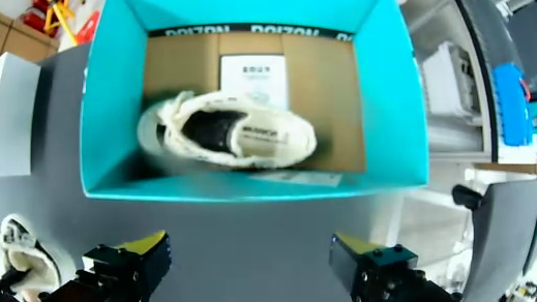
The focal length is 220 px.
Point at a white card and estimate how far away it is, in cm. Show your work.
Pixel: (257, 76)
Edges: (220, 82), (287, 82)
Size in the image = 287 - 220 = 67 px
Real size ≈ 11.0 cm
Distance = focal length × real size / size in the image = 220 × 11.0 / 67 = 36.1 cm
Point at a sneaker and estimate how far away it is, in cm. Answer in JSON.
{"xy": [215, 127], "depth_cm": 27.3}
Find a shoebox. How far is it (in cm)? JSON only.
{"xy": [162, 41], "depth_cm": 33.7}
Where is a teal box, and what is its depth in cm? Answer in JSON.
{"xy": [144, 5], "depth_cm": 24.7}
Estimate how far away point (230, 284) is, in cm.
35.1
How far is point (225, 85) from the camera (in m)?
0.346
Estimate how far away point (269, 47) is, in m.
0.343
